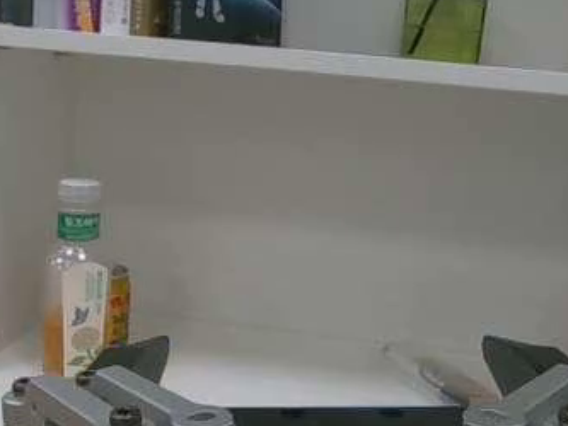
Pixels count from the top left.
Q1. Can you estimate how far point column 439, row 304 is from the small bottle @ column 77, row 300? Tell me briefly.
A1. 42.3 cm or so.

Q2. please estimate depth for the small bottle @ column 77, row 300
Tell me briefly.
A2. 63.2 cm from the camera.

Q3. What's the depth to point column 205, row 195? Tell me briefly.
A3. About 82.4 cm.

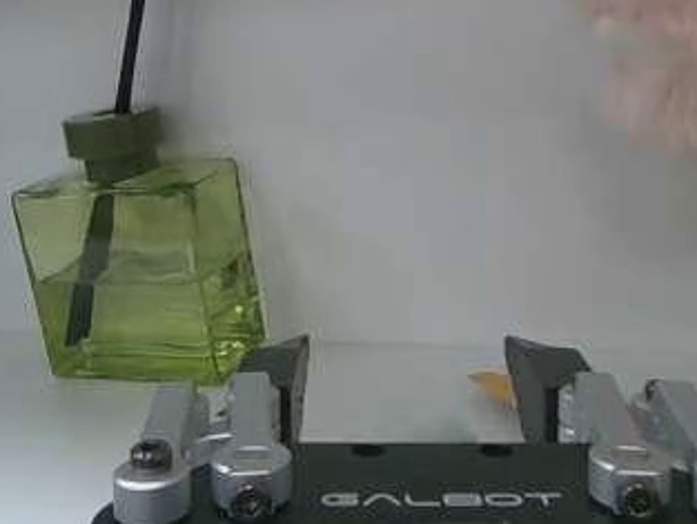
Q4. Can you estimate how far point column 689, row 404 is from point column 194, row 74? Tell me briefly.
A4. 25.7 cm or so.

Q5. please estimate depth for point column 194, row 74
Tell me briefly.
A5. 35.8 cm from the camera.

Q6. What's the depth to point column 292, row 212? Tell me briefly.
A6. About 36.2 cm.

